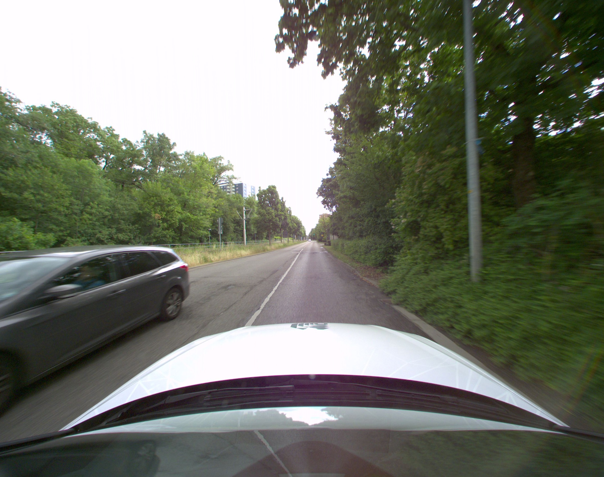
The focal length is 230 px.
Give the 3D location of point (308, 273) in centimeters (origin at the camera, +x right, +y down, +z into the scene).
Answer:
(12, 161, 1009)

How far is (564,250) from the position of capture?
2.81m

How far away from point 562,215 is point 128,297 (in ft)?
20.6

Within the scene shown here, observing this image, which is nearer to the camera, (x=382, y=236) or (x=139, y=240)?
(x=382, y=236)

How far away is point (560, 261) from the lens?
9.64 ft

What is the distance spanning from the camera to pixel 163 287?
13.6 ft

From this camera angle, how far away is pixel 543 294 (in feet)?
8.92

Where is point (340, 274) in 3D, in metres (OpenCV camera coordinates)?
(1.51, 1.61, 9.92)

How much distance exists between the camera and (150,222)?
31.6 m

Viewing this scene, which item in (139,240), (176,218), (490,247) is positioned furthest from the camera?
(176,218)

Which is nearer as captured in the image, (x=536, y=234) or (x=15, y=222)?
(x=536, y=234)

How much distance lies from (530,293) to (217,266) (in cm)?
1312

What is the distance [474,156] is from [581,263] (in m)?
2.21

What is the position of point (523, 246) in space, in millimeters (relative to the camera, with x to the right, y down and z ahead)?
(3083, 134, 3204)

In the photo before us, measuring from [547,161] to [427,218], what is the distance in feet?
11.3

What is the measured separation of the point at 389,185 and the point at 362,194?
2.15 metres

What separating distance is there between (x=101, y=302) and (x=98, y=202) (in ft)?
110

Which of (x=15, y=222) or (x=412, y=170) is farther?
(x=15, y=222)

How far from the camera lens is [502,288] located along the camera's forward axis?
3.34m

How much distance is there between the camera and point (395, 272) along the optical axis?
6793mm

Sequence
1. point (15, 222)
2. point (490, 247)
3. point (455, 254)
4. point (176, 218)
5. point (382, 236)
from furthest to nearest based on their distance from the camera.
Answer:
point (176, 218) > point (15, 222) > point (382, 236) > point (455, 254) > point (490, 247)

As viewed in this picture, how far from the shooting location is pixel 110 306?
120 inches

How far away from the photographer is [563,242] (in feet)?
9.23
